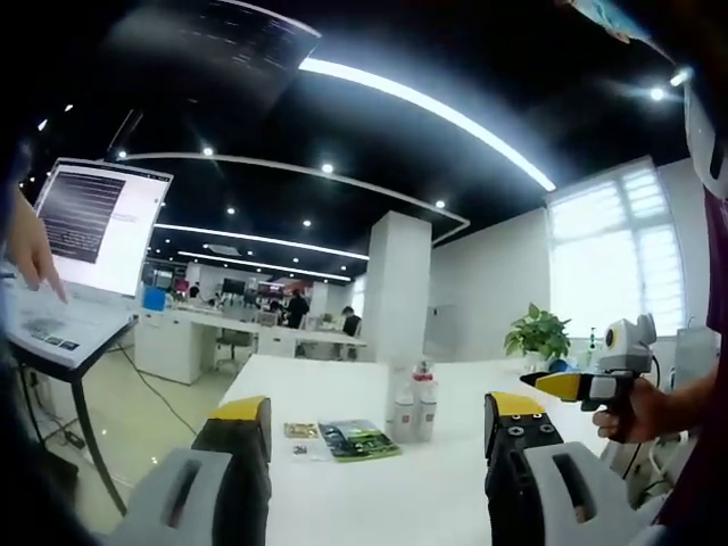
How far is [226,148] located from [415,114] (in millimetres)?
2183

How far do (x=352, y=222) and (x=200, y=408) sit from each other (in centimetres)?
343.3

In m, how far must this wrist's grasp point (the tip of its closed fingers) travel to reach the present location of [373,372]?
0.945

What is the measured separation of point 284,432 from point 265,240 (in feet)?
16.293

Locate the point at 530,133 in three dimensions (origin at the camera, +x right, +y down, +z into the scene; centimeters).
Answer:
(144.0, -142.6, 152.6)

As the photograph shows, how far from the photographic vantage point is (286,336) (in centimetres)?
233.2

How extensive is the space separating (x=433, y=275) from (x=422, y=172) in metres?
2.013

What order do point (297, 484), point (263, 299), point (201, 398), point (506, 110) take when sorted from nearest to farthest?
point (297, 484), point (506, 110), point (201, 398), point (263, 299)

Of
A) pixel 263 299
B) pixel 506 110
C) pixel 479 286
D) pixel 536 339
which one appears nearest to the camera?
pixel 536 339

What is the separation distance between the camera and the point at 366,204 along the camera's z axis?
3342mm

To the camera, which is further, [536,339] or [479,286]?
[479,286]

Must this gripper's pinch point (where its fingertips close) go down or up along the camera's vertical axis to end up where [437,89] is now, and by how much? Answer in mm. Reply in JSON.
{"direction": "up", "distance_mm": 1598}

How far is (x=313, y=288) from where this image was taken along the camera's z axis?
5225mm

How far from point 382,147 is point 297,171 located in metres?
1.067

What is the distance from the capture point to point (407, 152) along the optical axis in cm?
224.3

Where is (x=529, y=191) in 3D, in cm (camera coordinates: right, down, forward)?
(191.8, -119.4, 235.6)

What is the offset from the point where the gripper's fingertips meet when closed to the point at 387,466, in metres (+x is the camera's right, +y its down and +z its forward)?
(0.022, 0.215, 0.162)

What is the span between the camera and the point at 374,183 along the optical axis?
111.71 inches

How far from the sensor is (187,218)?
3.732 m

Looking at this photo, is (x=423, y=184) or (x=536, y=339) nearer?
(x=536, y=339)

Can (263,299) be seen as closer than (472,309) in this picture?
No

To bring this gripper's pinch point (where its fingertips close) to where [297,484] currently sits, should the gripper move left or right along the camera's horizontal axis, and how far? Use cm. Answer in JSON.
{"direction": "left", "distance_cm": 9.3}

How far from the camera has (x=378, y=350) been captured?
2.844 m

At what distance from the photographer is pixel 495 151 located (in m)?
1.939

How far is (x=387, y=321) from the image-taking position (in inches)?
115.68

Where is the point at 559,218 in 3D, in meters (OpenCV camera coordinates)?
(2.172, -0.815, 2.134)

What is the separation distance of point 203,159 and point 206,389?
283.3cm
